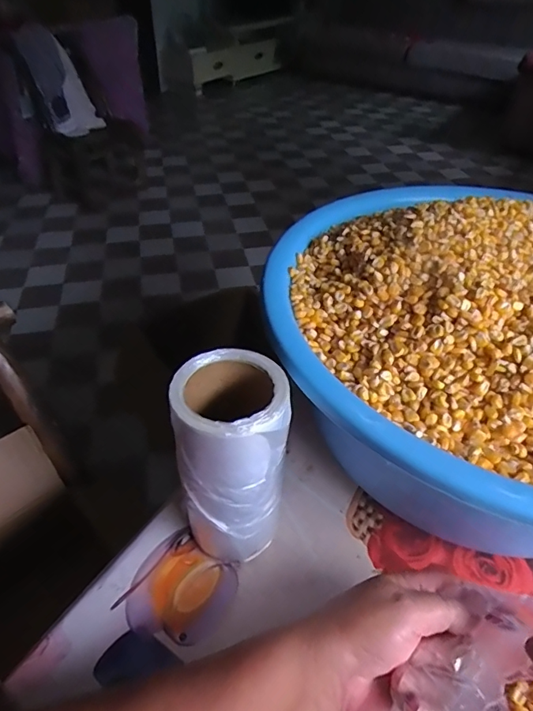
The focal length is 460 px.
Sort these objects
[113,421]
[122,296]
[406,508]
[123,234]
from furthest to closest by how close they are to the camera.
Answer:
1. [123,234]
2. [122,296]
3. [113,421]
4. [406,508]

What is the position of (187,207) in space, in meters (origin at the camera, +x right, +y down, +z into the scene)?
(-0.359, -0.670, 2.087)

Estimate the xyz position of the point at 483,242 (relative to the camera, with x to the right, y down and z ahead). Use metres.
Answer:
(0.192, -0.100, 0.408)

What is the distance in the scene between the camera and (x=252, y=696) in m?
0.27

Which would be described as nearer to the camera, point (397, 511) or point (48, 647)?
point (48, 647)

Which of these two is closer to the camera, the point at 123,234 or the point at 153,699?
the point at 153,699

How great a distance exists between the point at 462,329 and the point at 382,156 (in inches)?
104.02

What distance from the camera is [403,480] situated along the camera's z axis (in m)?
0.39

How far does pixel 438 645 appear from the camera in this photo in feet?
0.95

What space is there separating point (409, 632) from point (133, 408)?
1.08 metres

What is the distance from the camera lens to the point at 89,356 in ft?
4.29

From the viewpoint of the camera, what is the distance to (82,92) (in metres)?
2.16

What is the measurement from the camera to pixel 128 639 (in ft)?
1.16

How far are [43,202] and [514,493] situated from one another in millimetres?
2247

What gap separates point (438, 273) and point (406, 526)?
0.23 m

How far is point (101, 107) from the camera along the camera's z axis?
216.5 centimetres

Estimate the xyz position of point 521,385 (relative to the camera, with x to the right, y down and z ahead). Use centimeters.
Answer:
(17.9, 2.1, 32.5)

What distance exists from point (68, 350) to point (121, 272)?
482mm

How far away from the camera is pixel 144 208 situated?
2021mm

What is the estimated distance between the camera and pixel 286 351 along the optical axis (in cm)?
34.8

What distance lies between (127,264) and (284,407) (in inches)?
62.21

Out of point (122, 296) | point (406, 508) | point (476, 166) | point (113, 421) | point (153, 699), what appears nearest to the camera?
point (153, 699)

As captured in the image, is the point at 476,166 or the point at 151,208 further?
the point at 476,166
